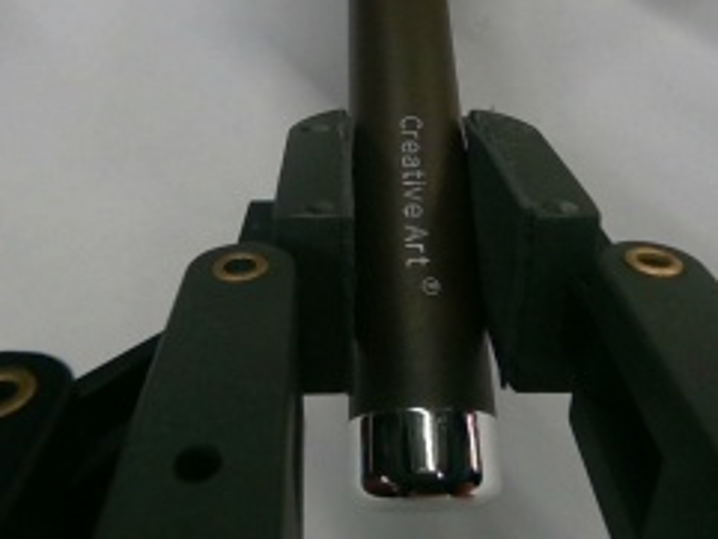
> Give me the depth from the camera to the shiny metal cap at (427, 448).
7 cm
